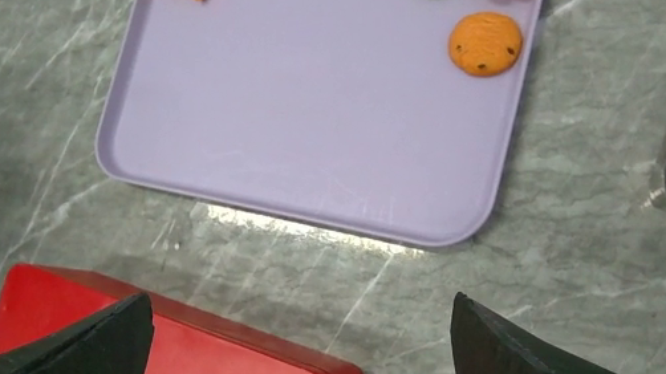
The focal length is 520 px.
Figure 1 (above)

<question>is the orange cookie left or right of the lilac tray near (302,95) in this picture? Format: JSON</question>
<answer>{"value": "right"}</answer>
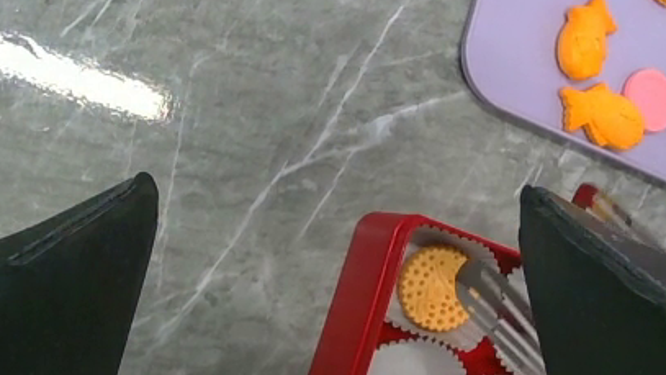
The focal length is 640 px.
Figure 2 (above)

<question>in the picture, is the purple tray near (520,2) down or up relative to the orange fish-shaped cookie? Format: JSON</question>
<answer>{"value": "up"}</answer>
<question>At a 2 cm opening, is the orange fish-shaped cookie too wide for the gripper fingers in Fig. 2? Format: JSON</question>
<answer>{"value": true}</answer>
